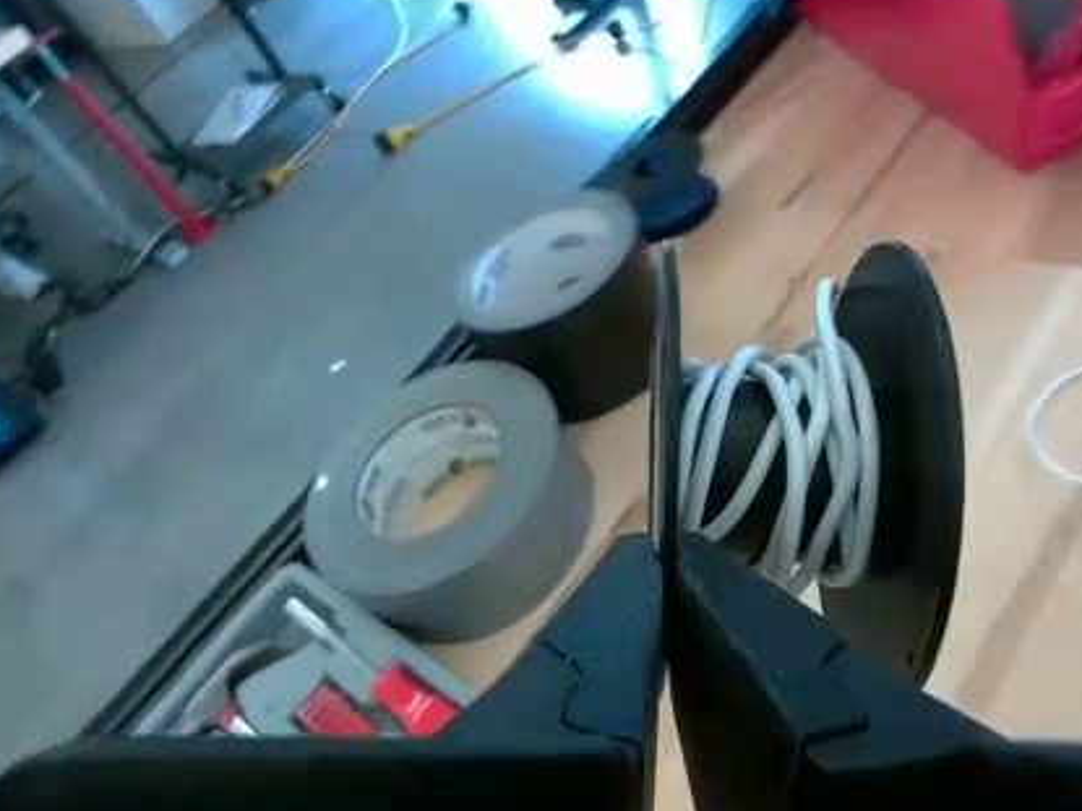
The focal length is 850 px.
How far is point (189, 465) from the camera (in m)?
2.122
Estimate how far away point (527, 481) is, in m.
0.378
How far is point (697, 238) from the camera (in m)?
0.521
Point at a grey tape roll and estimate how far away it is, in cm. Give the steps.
Location: (444, 572)
Opposite edges: (361, 603), (554, 409)
Size in pixels = √((554 - 361)² + (603 - 409)²) = 274 px
Actual size ≈ 12.5 cm
Distance from the camera = focal length × actual size / size in pixels = 850 × 12.5 / 274 = 38.8 cm
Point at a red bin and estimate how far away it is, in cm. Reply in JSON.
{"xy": [913, 14], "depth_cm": 46.9}
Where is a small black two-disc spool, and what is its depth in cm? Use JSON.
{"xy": [658, 178], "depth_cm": 52.5}
